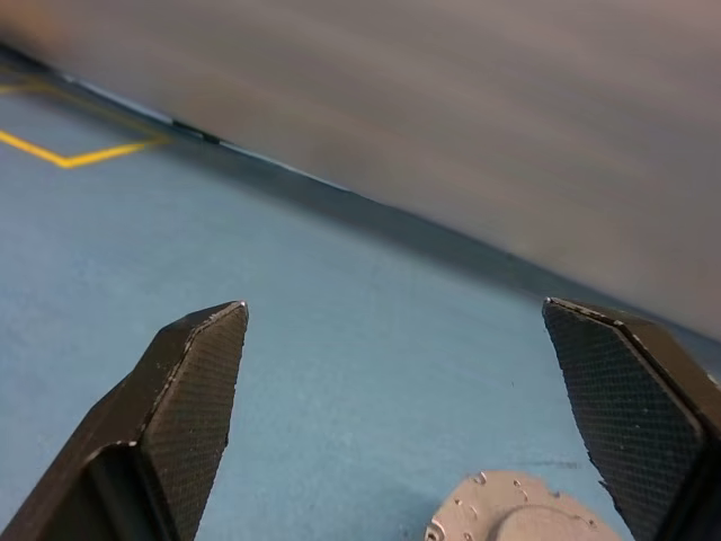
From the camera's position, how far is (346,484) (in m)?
0.244

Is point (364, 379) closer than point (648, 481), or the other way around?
point (648, 481)

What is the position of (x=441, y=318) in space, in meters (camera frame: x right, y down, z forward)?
(0.079, 0.040, 0.437)

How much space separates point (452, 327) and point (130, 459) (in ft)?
1.279

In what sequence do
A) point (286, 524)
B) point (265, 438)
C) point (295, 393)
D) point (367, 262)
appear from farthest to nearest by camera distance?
1. point (367, 262)
2. point (295, 393)
3. point (265, 438)
4. point (286, 524)

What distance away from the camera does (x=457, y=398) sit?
33.9 centimetres

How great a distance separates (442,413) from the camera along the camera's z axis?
0.318 meters

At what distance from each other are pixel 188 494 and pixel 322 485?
18.5cm

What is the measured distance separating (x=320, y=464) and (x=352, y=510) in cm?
3.0

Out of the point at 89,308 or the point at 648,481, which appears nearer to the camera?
the point at 648,481

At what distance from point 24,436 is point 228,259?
217mm

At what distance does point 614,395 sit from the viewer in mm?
76

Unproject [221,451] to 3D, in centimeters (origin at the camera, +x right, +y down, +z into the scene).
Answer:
(-2.7, 3.4, 8.8)

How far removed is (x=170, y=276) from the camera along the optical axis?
0.352 m

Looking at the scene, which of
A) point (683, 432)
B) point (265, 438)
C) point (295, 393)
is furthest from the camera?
point (295, 393)

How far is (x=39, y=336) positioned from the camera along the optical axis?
0.261 m

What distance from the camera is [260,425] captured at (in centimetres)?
26.0

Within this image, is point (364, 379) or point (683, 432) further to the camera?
point (364, 379)

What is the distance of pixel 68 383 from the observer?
241mm

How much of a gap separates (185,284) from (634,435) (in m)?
0.334

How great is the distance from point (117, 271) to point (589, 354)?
0.342 m

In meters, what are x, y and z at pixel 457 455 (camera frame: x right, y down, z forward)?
(0.064, 0.116, 0.288)

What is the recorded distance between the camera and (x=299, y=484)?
0.772 feet
